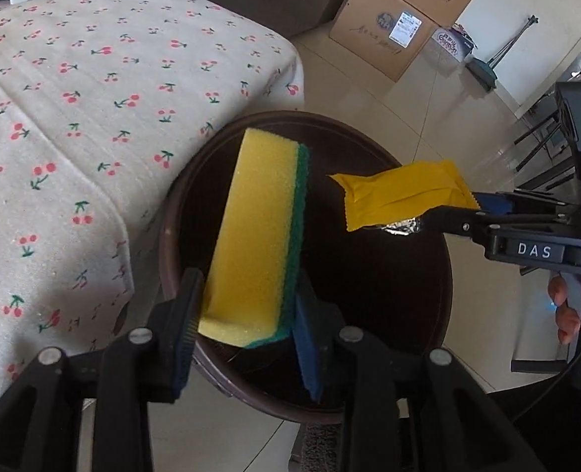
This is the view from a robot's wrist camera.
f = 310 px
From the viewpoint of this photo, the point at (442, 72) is 1.451 m away.
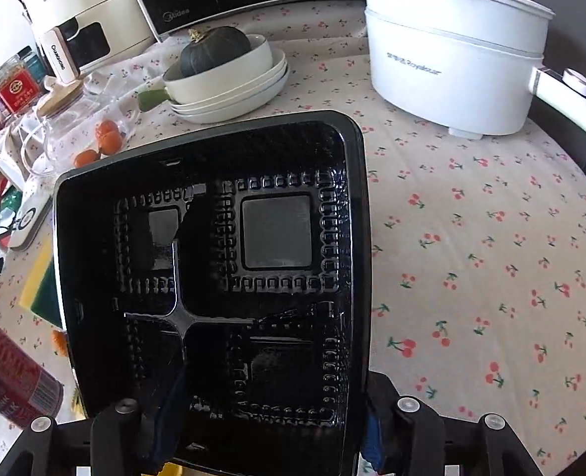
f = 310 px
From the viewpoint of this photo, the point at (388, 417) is 0.068 m away.
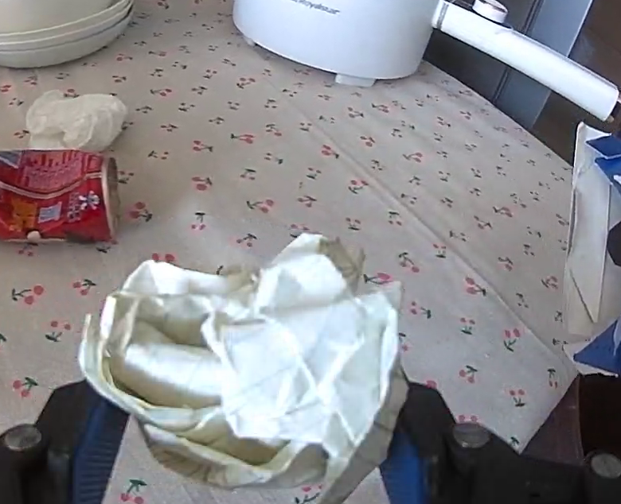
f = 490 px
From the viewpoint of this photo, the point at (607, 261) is 0.169 m away.
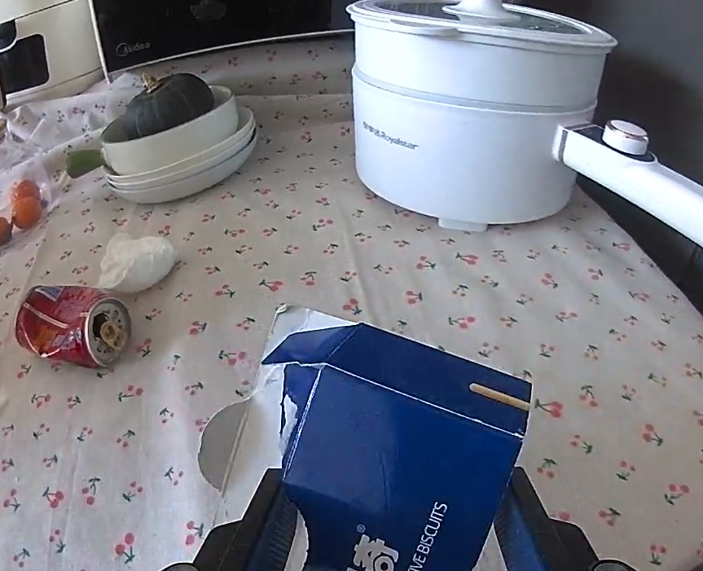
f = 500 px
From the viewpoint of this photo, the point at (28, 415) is 0.292 m away.
